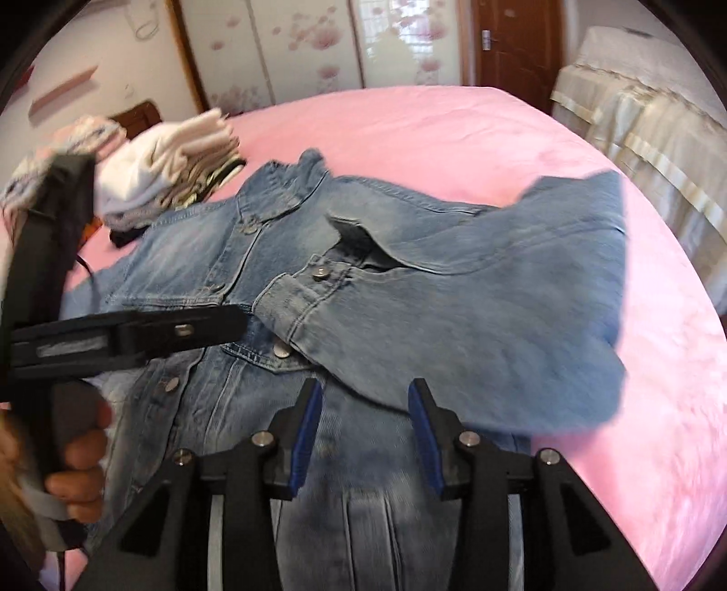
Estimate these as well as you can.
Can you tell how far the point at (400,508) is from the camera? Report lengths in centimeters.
12.3

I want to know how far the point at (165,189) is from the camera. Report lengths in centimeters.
37.1

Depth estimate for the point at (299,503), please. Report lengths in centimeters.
13.2

